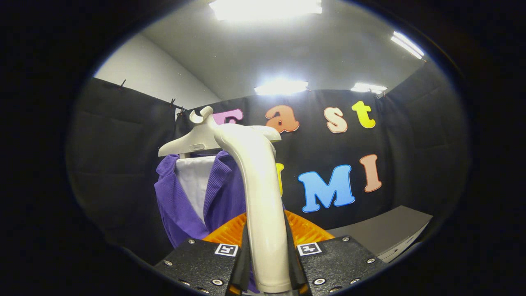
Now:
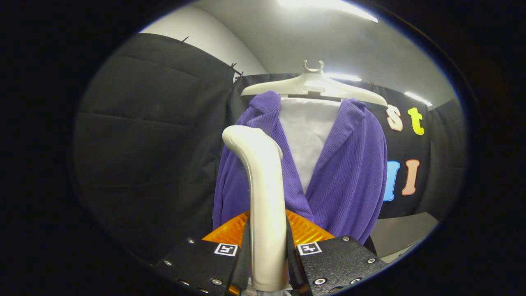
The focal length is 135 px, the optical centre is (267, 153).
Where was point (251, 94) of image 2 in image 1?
[162, 156]
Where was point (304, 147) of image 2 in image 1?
[198, 200]
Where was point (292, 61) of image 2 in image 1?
[234, 79]
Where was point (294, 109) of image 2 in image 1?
[185, 170]
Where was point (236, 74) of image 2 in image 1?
[177, 109]
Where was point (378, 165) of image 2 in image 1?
hidden
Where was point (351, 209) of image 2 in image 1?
hidden
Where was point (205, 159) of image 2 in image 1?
hidden
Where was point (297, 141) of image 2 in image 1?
[193, 196]
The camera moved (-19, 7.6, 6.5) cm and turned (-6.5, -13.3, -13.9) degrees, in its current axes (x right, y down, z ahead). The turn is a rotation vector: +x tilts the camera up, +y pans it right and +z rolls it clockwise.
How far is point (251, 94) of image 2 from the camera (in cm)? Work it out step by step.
Match in image 1: (162, 156)
Lens distortion: too large to triangulate
Depth ≈ 32.7 cm
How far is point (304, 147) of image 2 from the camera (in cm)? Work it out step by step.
Match in image 1: (198, 200)
Lens distortion: too large to triangulate
Depth ≈ 25.3 cm
